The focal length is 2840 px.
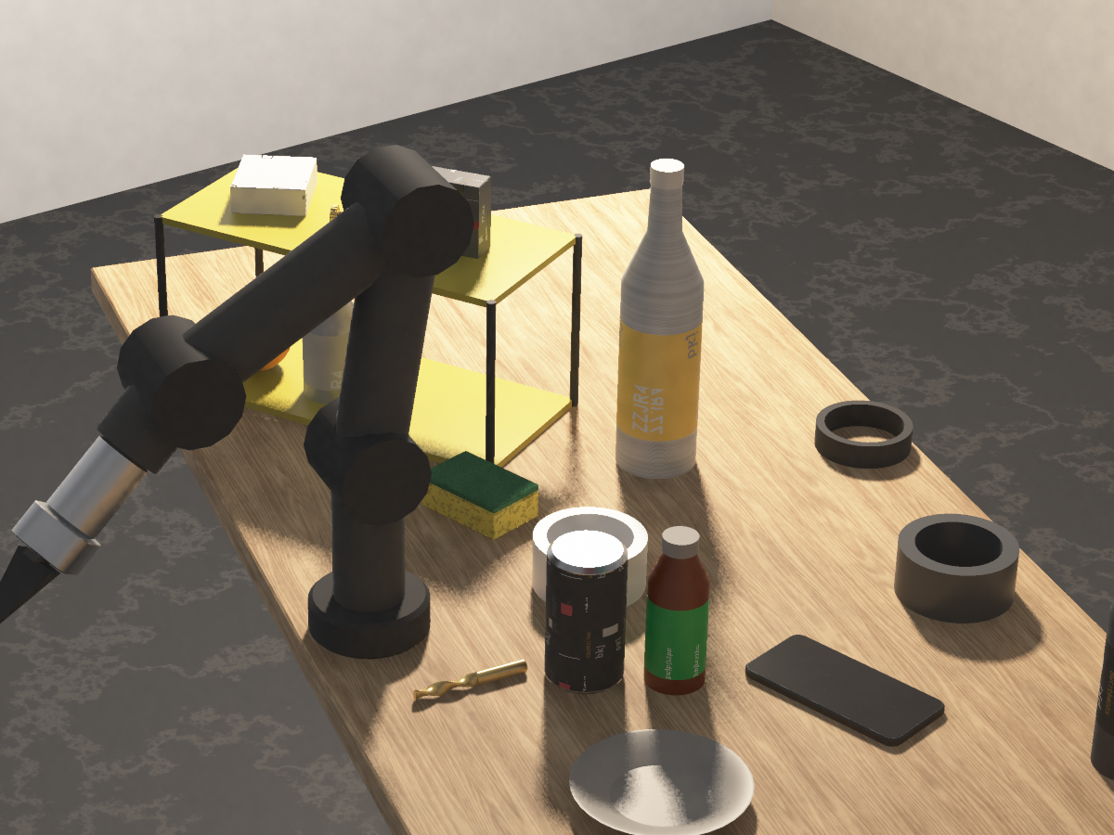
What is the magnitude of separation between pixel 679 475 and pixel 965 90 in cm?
308.0

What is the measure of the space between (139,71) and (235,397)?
9.640 feet

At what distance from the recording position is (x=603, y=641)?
230.9cm

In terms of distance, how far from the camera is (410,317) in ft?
7.412

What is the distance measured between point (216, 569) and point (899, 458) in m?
1.559

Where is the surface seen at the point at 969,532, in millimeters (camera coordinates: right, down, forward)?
(363, 101, 2499)

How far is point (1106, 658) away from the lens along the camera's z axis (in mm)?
2213

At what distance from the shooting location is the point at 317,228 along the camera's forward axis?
2693 mm

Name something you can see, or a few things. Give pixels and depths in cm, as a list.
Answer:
- can (586, 611): 229.2 cm

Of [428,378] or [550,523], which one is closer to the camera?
[550,523]

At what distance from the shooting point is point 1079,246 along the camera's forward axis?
5019 millimetres

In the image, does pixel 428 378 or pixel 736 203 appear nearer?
pixel 428 378

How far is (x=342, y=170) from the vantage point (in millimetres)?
5253

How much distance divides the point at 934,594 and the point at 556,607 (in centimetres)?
34.9

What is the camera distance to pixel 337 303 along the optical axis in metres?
2.240

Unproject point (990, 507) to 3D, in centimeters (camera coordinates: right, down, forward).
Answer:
(64.0, 13.2, 420.4)

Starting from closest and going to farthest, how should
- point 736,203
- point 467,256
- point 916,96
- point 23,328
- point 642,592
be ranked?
point 642,592 → point 467,256 → point 23,328 → point 736,203 → point 916,96

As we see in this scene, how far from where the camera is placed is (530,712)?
2.309m
